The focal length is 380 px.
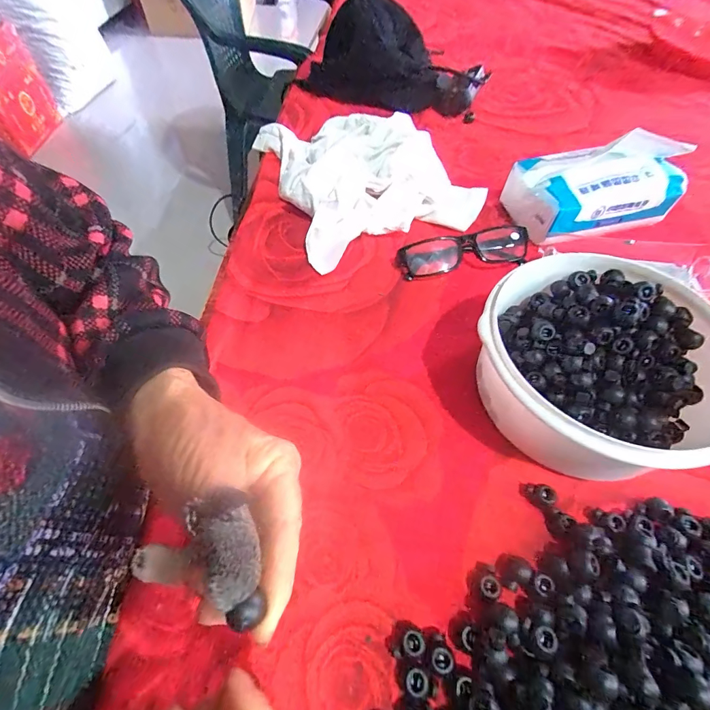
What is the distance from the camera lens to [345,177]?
0.431 meters

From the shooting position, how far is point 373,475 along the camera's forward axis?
27.5 centimetres

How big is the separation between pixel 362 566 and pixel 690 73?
99.5 centimetres

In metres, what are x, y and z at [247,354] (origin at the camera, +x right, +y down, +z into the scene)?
(-0.093, 0.000, 0.331)

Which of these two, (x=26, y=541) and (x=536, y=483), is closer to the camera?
(x=26, y=541)

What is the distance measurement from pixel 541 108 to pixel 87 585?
2.586 feet

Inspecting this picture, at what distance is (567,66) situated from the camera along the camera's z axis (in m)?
0.718

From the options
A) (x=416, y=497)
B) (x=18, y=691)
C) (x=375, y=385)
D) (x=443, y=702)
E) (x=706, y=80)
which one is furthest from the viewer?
(x=706, y=80)

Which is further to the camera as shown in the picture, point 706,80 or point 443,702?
point 706,80

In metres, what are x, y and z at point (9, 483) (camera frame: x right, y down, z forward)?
(-0.145, 0.054, 0.161)

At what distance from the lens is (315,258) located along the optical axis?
0.396 metres

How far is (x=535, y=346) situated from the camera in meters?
0.285

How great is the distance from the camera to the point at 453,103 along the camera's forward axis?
1.969ft

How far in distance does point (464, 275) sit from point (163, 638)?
0.363 metres

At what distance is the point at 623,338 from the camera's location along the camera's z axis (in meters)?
0.274

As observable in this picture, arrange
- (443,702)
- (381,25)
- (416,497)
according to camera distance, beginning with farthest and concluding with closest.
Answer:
(381,25)
(416,497)
(443,702)

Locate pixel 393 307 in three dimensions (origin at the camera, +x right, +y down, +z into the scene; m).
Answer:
(0.037, -0.045, 0.367)

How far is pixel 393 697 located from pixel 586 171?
47.0 centimetres

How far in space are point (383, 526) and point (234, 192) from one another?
3.216 feet

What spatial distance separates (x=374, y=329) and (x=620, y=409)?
197 millimetres

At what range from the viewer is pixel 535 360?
0.284 metres

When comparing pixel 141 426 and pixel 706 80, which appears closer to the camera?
pixel 141 426

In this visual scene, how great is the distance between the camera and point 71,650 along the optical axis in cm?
19.4
